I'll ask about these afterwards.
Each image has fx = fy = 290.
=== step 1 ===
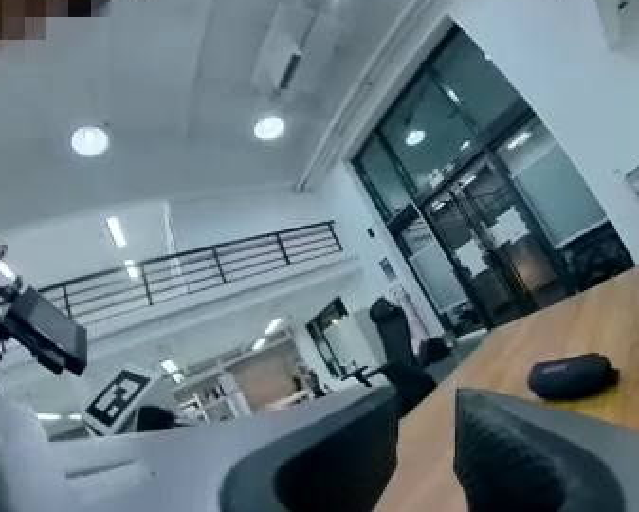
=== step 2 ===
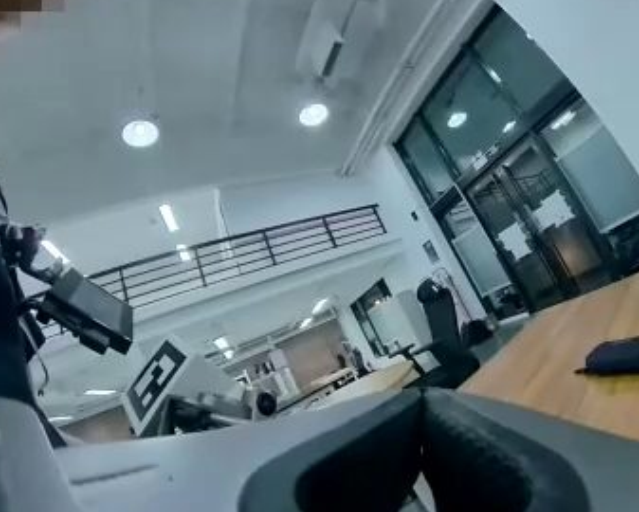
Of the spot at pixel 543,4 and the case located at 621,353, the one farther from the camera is the spot at pixel 543,4.
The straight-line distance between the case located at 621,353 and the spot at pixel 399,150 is 5.65 m.
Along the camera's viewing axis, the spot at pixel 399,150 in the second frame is 5.35 m out.
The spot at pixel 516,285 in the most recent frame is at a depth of 3.71 m.
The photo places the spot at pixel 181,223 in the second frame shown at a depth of 5.08 m.
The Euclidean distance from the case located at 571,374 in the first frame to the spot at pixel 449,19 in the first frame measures 4.65 m.
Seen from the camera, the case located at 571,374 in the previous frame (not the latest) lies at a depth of 0.32 m.
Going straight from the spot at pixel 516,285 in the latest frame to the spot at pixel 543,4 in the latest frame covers 3.97 m.
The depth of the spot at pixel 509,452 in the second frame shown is 0.05 m.
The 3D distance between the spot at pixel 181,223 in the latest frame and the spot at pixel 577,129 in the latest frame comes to 6.14 m.
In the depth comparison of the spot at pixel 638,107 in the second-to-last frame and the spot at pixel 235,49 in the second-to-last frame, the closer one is the spot at pixel 638,107 in the second-to-last frame.
